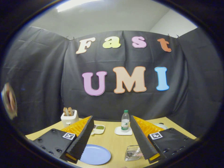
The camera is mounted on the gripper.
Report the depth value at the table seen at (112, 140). Approximately 38.8 cm.
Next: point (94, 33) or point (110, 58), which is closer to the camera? Point (110, 58) is closest.
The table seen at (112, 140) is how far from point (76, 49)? Estimated: 136.0 cm.
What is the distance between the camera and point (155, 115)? 67.4 cm from the camera.
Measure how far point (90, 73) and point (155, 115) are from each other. The distance is about 93.3 cm.
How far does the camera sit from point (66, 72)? About 97.0 cm.
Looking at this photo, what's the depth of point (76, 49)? It's roughly 99.4 cm from the lens.
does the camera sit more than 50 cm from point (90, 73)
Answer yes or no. yes
